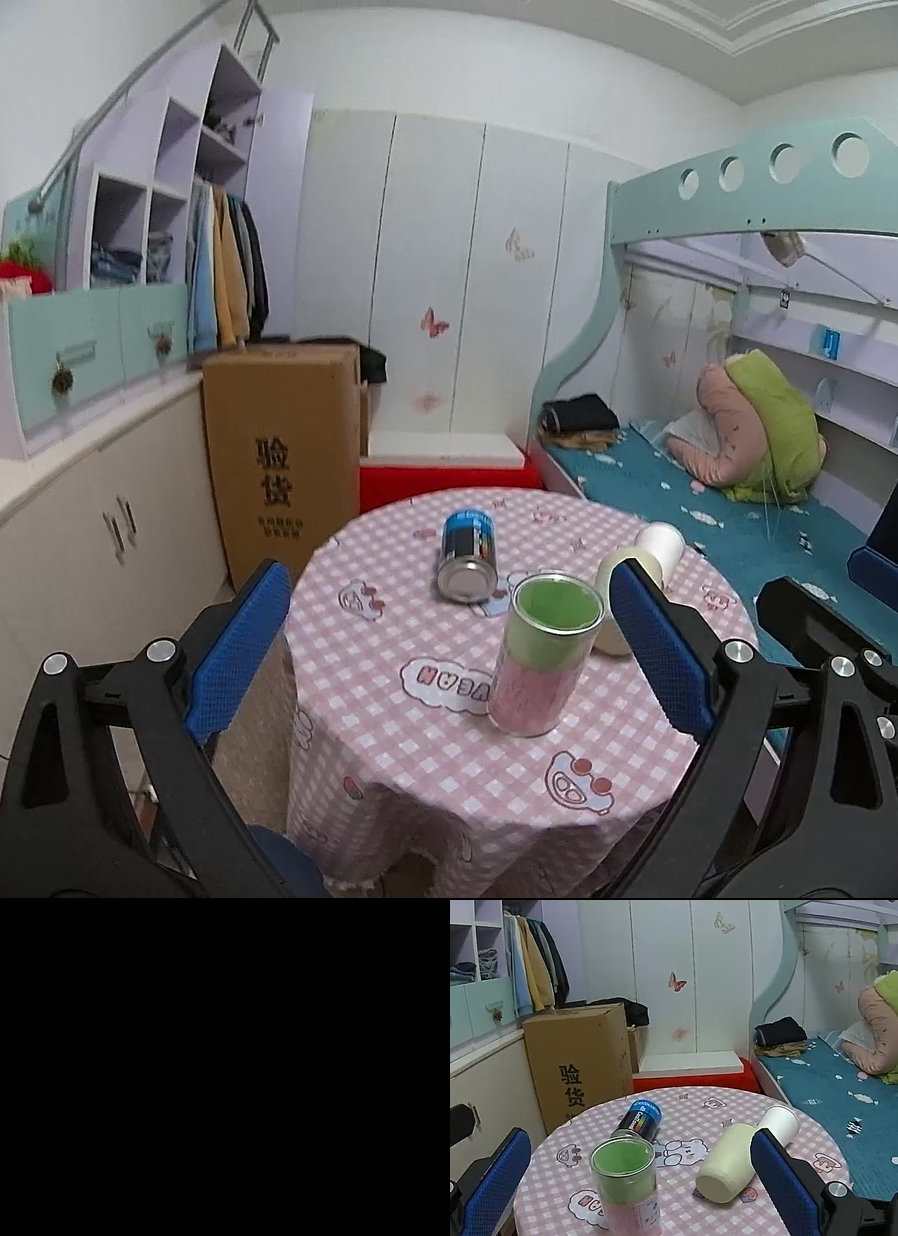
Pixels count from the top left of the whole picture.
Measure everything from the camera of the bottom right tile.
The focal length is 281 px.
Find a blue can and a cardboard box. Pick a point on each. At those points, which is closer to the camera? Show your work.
Blue can: pixel (639, 1120), depth ≈ 47.2 cm
Cardboard box: pixel (580, 1066), depth ≈ 127.6 cm
Compare the depths: 47.2 < 127.6
Closer to the camera: blue can
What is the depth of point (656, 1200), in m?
0.28
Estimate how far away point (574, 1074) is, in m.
1.30
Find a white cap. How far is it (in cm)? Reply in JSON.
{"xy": [780, 1124], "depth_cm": 40.2}
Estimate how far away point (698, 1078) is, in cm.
160.3
